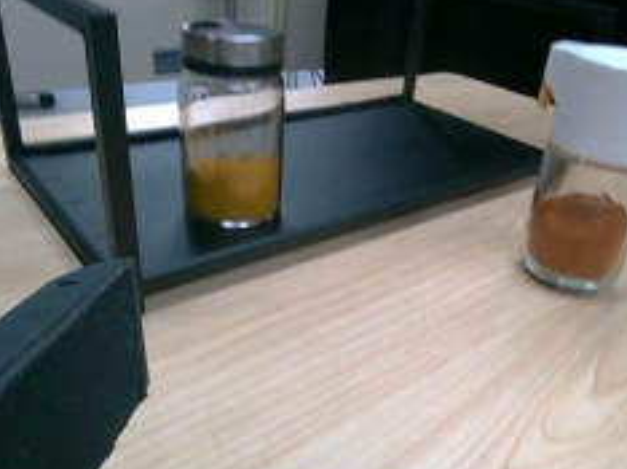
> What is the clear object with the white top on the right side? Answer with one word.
Jar
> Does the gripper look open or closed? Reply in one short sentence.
Only one dark part that may belong to the gripper is in view, so I can't tell whether it is open or closed.
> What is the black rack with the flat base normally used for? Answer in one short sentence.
It is normally used for holding or organizing items such as jars.
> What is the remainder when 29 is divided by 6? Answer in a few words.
The remainder is 5.
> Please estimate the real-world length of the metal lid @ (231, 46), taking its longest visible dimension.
58 millimeters
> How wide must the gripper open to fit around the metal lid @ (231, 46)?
28 millimeters
